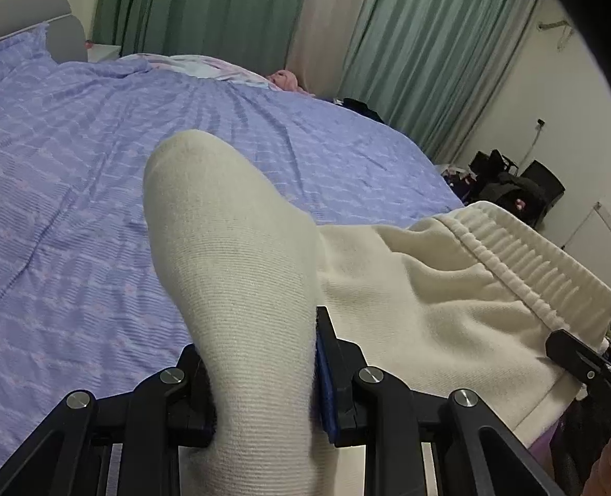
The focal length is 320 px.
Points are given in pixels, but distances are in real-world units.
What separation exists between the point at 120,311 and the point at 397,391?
1.586 feet

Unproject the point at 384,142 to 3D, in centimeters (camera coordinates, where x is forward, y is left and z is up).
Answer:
(146.1, -38.9, 50.4)

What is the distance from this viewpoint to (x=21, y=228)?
1.357ft

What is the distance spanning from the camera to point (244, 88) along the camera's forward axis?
134.3 cm

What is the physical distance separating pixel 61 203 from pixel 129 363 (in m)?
0.352

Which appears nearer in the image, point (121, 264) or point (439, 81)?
point (121, 264)

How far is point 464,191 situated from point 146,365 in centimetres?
274.2

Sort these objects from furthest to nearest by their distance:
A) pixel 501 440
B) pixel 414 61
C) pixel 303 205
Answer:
1. pixel 414 61
2. pixel 303 205
3. pixel 501 440

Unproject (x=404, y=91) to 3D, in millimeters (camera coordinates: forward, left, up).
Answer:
(2312, -840, 1260)

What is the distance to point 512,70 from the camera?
2.215 meters

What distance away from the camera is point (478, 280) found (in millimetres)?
198

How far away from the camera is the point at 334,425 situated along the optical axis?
0.072m

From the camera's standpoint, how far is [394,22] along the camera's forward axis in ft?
6.177

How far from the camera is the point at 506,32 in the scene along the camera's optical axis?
1919 millimetres

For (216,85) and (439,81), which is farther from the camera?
(439,81)

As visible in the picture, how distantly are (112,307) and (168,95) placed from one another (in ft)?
3.032

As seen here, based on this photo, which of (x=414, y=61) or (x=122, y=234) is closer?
(x=122, y=234)

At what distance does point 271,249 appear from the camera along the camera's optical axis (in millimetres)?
110

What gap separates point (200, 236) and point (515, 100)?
3284 millimetres

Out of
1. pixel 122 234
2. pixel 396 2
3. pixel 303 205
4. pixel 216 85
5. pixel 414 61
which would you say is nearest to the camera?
pixel 122 234

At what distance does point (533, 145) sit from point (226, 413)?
314.5 centimetres

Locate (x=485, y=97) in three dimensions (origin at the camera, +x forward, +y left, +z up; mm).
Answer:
(2379, -1713, 1354)

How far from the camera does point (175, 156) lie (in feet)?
0.394
